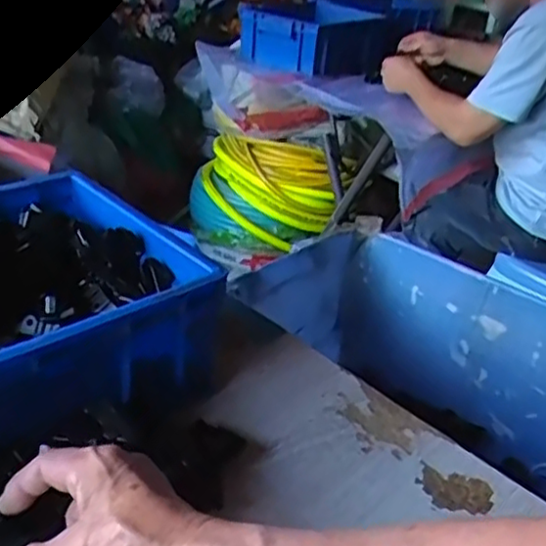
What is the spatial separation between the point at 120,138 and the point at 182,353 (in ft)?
6.090

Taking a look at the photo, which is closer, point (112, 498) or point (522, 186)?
point (112, 498)

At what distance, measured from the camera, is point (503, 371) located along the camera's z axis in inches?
37.36

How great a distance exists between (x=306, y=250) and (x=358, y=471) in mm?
472

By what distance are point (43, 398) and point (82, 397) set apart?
0.093 feet

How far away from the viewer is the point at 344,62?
156.4 cm

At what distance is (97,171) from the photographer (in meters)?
2.334

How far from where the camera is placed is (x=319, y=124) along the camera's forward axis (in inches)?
73.22

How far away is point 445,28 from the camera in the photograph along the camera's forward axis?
2.021 m

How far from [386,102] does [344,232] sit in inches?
20.09

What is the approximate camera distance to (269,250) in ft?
6.606

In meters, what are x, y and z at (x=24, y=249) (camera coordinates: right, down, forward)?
(-0.219, -0.021, 0.602)

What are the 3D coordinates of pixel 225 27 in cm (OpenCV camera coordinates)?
(-17.6, -91.3, 254.3)

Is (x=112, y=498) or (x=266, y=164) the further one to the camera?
(x=266, y=164)

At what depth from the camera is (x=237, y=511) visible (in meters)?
0.503

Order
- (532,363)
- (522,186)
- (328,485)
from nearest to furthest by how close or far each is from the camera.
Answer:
(328,485), (532,363), (522,186)

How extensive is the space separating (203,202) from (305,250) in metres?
1.100

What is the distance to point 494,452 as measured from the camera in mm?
1015

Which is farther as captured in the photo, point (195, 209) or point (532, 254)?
point (195, 209)

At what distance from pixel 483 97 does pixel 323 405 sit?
31.92 inches

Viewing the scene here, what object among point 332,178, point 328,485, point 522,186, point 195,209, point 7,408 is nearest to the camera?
point 7,408

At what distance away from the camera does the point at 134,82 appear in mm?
2229

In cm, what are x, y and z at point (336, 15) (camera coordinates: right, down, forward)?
(15.2, -62.1, 164.0)
